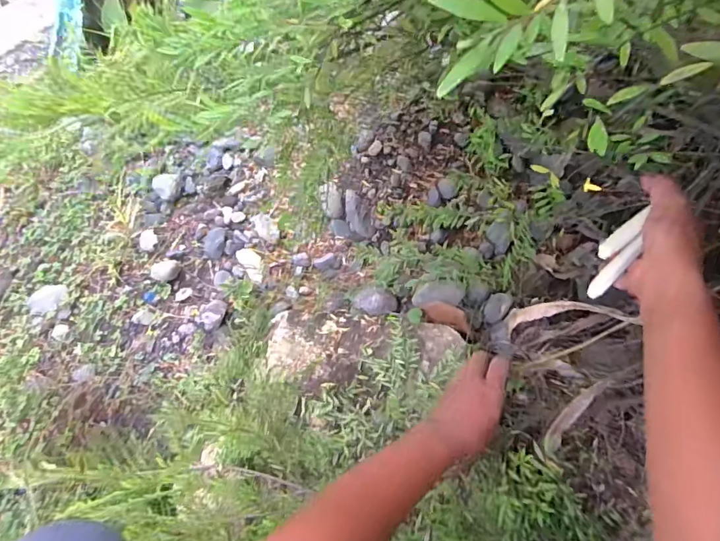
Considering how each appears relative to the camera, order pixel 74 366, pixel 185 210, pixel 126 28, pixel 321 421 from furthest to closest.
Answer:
pixel 126 28 → pixel 185 210 → pixel 74 366 → pixel 321 421

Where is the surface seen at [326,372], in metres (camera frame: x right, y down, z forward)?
(-0.051, 0.152, 0.718)

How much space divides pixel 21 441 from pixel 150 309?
252 millimetres

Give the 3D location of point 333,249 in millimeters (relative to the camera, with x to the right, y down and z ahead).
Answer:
(-47, -38, 842)

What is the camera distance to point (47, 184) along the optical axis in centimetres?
97.3

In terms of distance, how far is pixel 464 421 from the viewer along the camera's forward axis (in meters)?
0.458

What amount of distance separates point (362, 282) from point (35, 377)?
521mm

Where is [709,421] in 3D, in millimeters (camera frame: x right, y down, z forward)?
(209, 90, 287)

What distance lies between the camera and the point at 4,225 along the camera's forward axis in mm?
928

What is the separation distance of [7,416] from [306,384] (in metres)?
0.436

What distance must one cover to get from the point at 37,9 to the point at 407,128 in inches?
56.60

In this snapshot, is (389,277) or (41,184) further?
(41,184)

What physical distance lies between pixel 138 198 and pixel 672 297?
895mm

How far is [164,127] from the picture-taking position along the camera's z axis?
1.018 m

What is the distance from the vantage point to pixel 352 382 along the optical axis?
0.696m

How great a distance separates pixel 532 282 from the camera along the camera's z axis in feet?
2.620

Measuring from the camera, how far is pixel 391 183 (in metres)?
0.822

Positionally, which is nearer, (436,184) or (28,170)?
(436,184)

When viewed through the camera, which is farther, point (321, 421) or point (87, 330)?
point (87, 330)

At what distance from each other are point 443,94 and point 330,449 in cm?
61.4

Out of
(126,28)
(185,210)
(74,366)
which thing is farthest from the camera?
(126,28)

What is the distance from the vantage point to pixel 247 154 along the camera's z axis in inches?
37.44

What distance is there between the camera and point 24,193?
970 mm
